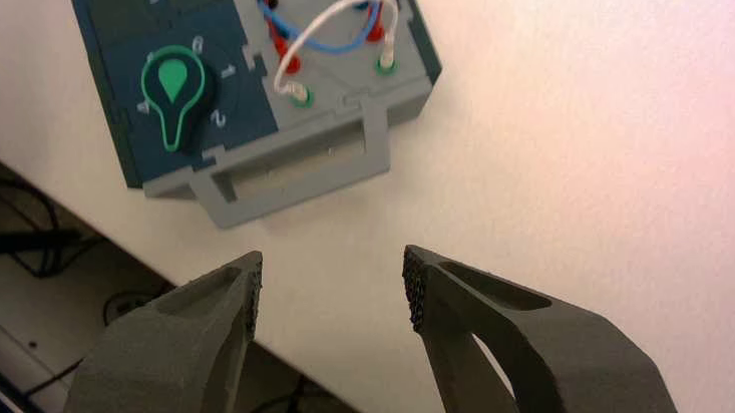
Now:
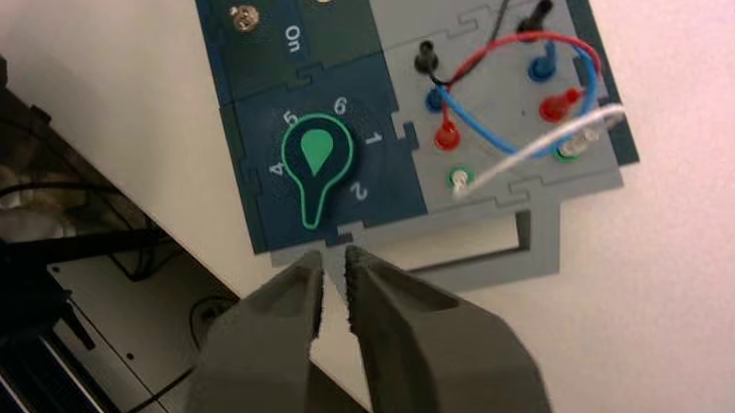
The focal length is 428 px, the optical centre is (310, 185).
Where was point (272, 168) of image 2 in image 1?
[139, 106]
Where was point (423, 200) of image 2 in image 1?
[274, 120]
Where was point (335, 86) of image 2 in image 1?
[191, 28]
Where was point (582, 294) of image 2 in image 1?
[434, 207]
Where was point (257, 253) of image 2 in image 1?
[130, 187]
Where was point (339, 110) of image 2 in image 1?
[196, 48]
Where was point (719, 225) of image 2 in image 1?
[531, 135]
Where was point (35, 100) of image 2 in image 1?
out of view
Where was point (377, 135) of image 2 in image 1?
[231, 67]
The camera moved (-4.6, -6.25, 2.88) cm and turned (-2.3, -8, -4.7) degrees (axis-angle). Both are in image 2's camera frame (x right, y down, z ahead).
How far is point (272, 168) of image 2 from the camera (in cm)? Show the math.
In image 1: (139, 106)
Lens distortion: small
With the camera's turn undone = (139, 106) rotated by (2.3, 8, 4.7) degrees = (211, 81)
Shift in y = 81 - 168 = -87 px
Pixels from centre = 81 - 185 = -104 px
Depth = (focal length * move down - pixels from centre * move ahead) / shift = (428 * (-6.25) - (-104) * 2.88) / (-87) = (-2675 - (-299.52)) / (-87) = -2375.48 / (-87) = 27.3 cm
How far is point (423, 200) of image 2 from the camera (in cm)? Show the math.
In image 1: (274, 120)
Lens distortion: small
With the camera's turn undone = (274, 120) rotated by (2.3, 8, 4.7) degrees = (340, 102)
Shift in y = 102 - 200 = -98 px
Pixels from centre = 102 - 185 = -83 px
Depth = (focal length * move down - pixels from centre * move ahead) / shift = (428 * (-6.25) - (-83) * 2.88) / (-98) = (-2675 - (-239.04)) / (-98) = -2435.96 / (-98) = 24.9 cm
